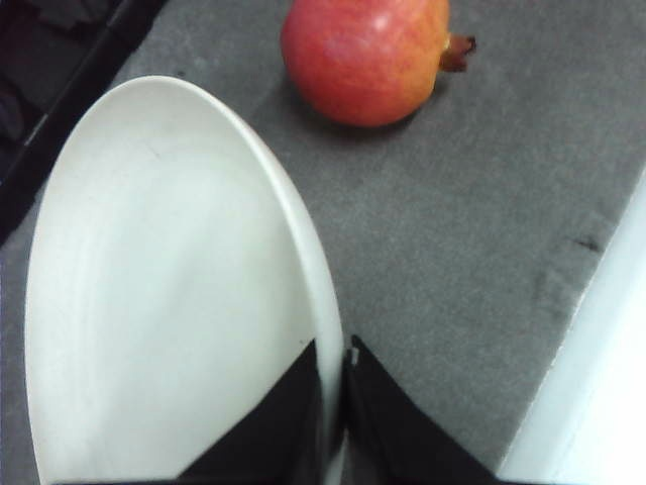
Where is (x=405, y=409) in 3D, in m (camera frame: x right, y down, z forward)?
(0.013, 0.032, 0.087)

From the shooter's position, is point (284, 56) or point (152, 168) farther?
point (284, 56)

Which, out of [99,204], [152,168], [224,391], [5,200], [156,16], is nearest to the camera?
[224,391]

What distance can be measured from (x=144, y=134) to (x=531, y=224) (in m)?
0.174

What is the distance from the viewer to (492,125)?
0.236 metres

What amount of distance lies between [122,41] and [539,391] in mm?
311

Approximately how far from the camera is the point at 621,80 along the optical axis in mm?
228

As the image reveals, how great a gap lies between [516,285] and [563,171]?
6.1 centimetres

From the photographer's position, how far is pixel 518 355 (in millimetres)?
201

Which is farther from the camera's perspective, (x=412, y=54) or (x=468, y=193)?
(x=468, y=193)

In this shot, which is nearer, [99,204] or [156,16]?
[99,204]

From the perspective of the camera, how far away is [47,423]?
21.7 centimetres

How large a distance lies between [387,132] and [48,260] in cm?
18.3

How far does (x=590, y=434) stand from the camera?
0.607 ft

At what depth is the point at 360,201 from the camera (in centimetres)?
23.7

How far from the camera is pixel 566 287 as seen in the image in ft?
0.671

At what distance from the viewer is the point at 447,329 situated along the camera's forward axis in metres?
0.209

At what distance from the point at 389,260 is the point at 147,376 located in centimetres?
12.0

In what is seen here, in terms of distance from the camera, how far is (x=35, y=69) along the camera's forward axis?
312 mm

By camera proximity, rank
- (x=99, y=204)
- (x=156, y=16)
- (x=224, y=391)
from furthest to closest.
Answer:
1. (x=156, y=16)
2. (x=99, y=204)
3. (x=224, y=391)

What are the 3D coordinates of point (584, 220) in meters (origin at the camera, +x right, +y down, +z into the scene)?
(0.114, -0.010, 0.212)

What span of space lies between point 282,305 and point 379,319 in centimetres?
8.5

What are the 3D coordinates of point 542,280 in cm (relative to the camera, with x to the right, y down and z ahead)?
(9.3, 1.8, 20.8)
